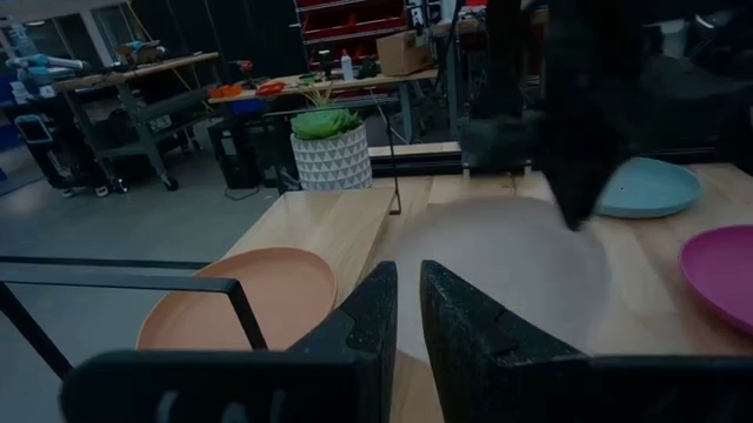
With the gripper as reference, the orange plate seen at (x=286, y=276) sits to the left.
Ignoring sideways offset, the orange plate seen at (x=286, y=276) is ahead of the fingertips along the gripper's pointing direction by 269 millimeters.
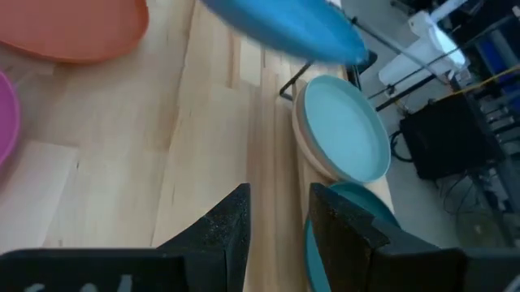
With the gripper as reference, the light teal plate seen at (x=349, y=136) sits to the right.
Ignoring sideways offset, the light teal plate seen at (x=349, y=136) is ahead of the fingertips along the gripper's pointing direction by 344 millimeters.
